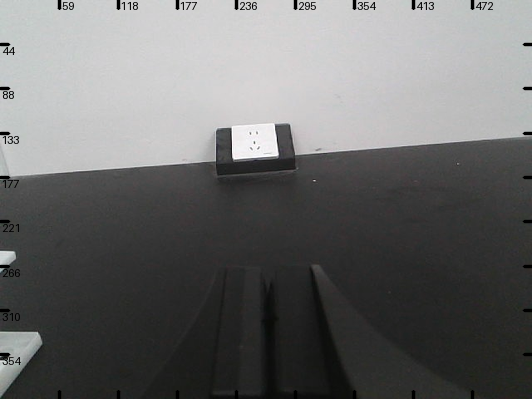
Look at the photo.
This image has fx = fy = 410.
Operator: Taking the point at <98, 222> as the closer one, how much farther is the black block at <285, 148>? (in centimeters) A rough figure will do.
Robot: 17
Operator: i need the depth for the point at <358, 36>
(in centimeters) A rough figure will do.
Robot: 76
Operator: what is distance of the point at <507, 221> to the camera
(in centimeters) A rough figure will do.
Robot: 50
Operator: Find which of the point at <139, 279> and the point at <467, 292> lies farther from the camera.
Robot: point at <139, 279>
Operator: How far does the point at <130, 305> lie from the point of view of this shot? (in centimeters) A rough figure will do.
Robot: 40
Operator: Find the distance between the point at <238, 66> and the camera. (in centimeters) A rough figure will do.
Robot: 77
